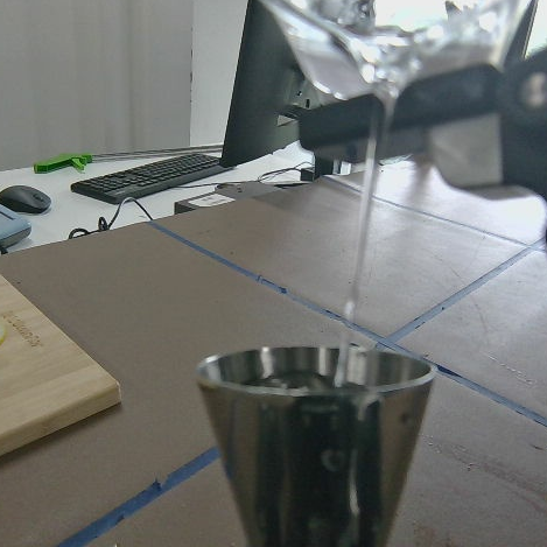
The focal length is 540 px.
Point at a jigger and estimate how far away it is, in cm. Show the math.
Location: (317, 453)
Edges: (219, 447), (413, 447)
Size in pixels = 413 − 219 = 194 px
Actual size ≈ 3.6 cm
Distance = focal length × actual size / size in pixels = 540 × 3.6 / 194 = 10.0 cm
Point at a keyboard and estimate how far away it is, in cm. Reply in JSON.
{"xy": [156, 176], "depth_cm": 126.3}
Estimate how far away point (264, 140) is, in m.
1.04
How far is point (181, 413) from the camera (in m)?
0.41
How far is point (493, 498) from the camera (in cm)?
35.6
